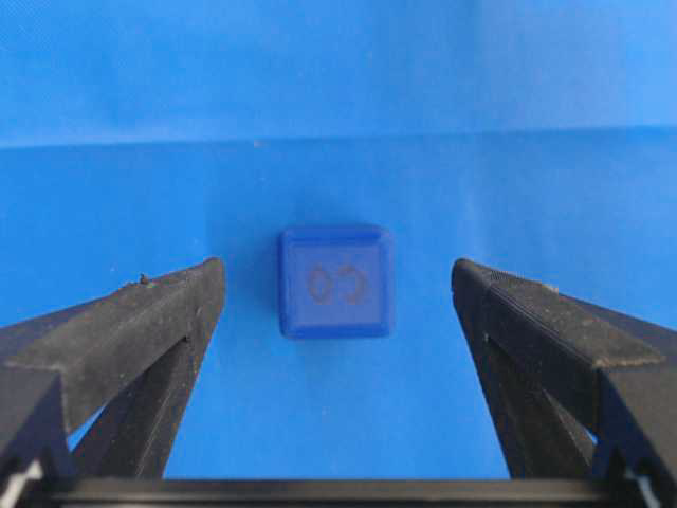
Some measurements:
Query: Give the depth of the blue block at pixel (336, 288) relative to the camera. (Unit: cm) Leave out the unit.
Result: 23.8
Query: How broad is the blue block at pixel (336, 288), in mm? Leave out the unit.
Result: 40
